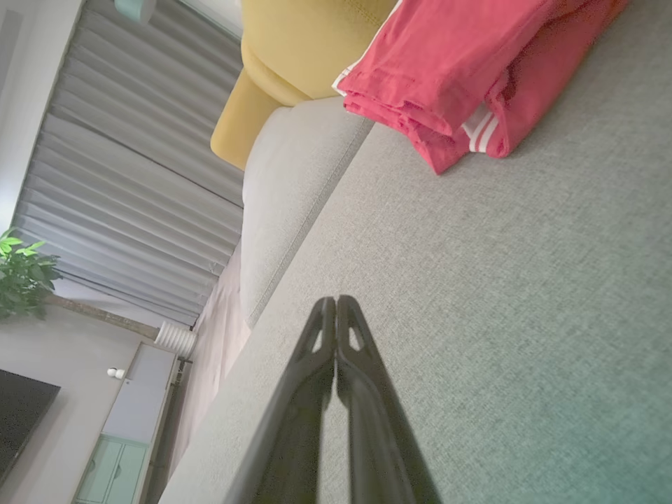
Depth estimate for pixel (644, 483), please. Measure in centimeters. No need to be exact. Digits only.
10
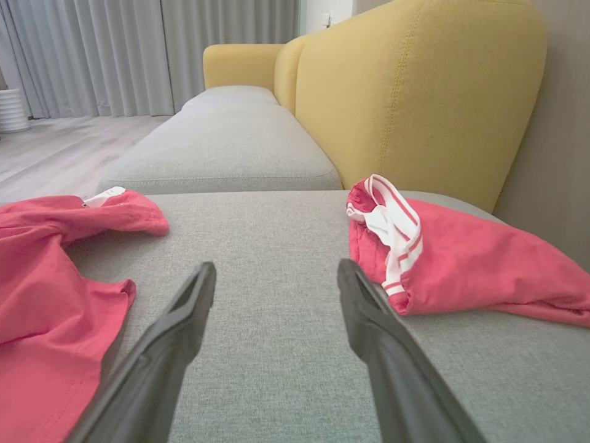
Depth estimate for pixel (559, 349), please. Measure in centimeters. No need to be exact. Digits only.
22
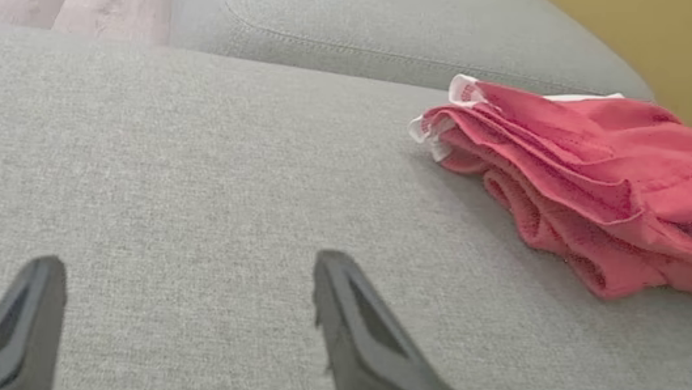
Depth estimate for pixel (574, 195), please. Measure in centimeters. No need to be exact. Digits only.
32
